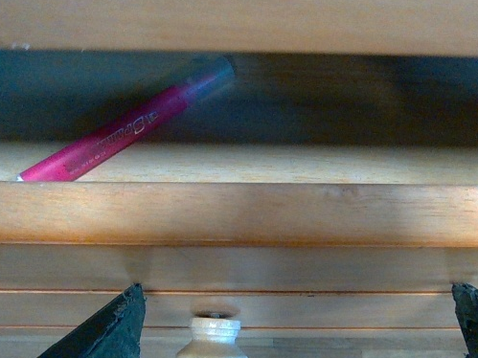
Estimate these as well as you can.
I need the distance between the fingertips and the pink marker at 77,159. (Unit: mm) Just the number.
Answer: 138
